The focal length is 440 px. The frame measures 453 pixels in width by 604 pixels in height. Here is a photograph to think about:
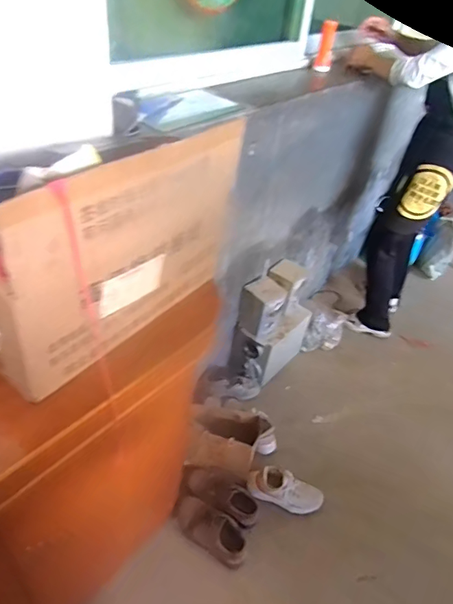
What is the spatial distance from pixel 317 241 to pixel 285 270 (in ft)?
1.291

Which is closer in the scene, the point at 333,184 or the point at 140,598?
the point at 140,598

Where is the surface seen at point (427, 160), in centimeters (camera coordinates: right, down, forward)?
(82.6, -57.8, 179.2)

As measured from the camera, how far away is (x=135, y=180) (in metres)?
0.582

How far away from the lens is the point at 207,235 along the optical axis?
0.815 metres

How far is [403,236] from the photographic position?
1993 mm

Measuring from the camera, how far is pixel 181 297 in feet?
2.823

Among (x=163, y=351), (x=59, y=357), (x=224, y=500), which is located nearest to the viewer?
(x=59, y=357)

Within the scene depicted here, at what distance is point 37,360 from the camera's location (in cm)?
60.9

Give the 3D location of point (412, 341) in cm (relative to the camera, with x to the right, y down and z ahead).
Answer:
(105.6, 22.4, 248.7)

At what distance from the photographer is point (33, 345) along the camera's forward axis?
22.89 inches

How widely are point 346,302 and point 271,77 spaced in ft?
4.366

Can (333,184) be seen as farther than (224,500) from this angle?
Yes

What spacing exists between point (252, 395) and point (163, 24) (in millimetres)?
1347

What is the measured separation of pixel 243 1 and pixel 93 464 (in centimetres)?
175.6

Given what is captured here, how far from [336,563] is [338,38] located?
6.661ft

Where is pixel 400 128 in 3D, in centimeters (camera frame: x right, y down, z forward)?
(88.8, -88.8, 223.2)

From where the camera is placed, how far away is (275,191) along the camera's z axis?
1.536 m

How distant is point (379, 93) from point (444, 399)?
4.728ft

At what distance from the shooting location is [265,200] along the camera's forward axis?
4.962 ft

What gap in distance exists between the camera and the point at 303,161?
157.8 cm

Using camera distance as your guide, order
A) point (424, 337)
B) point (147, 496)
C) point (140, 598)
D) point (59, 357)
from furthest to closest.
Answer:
point (424, 337), point (140, 598), point (147, 496), point (59, 357)

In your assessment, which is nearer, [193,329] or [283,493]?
[193,329]
